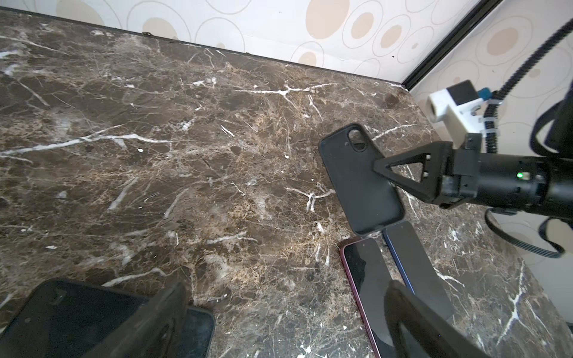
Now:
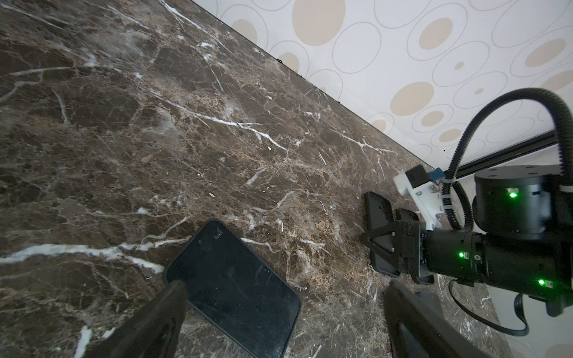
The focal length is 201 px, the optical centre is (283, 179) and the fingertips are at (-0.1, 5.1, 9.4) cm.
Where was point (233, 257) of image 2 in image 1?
[92, 314]
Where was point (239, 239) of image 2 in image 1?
[101, 286]
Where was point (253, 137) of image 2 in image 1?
[111, 146]
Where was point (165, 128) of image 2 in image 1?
out of view
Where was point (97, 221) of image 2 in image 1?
out of view
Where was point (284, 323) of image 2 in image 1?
[193, 354]
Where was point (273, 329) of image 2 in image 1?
out of view
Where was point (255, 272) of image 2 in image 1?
[132, 318]
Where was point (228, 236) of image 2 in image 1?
[79, 292]
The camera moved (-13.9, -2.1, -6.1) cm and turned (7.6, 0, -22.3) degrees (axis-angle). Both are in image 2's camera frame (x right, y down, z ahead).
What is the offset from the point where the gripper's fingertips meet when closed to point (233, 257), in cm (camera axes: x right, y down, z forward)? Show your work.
Same point in image 1: (92, 314)
Lens distortion: small
Corrected for the turn = (92, 314) rotated by (-7.6, 0, 22.3) degrees = (32, 262)
Disparity in x = 32 - 233 = -201 px
Pixels from centre = 32 - 283 = -251 px
Depth = (focal length * move right - pixels from centre * move ahead) / disparity = (201 * (-13.9) - (-251) * (-6.1)) / (-201) = (-2793.9 - 1531.1) / (-201) = -4325 / (-201) = 21.5 cm
Right of the camera: about -5.4 cm
Down from the camera: about 7.8 cm
From the fingertips = (right, down, depth) - fingertips = (-5.4, 7.8, 21.5) - (-0.1, 5.1, 9.4) = (-5.3, 2.7, 12.1) cm
If I closed now, would that point be between the fingertips? no
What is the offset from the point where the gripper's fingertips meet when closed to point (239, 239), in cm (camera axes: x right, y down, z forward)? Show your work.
Same point in image 1: (101, 286)
Lens distortion: small
Corrected for the turn = (101, 286) rotated by (-7.6, 0, 22.3) degrees = (57, 237)
Disparity in x = 57 - 239 = -182 px
Pixels from centre = 57 - 283 = -226 px
Depth = (focal length * move right - pixels from centre * move ahead) / disparity = (201 * (-13.9) - (-226) * (-6.1)) / (-182) = (-2793.9 - 1378.6) / (-182) = -4172.5 / (-182) = 22.9 cm
Right of the camera: about -5.1 cm
Down from the camera: about 6.4 cm
From the fingertips = (right, down, depth) - fingertips = (-5.1, 6.4, 22.9) - (-0.1, 5.1, 9.4) = (-5.0, 1.3, 13.5) cm
If I closed now, would that point be between the fingertips? no
